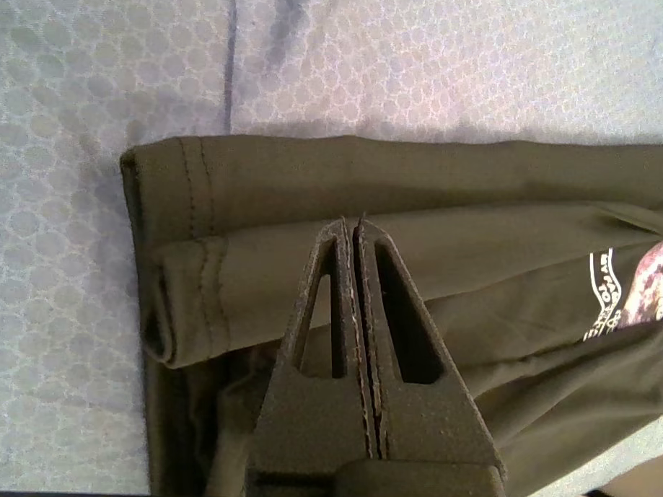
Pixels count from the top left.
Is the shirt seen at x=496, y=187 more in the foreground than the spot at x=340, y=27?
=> No
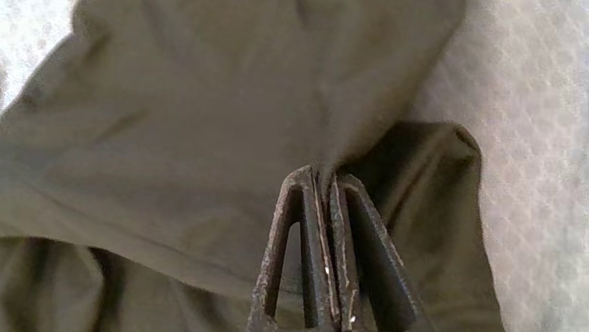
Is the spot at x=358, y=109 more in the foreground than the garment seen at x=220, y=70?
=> Yes
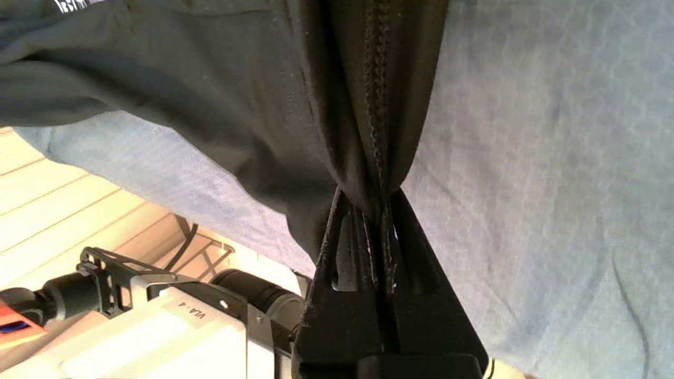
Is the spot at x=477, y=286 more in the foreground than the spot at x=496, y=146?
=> No
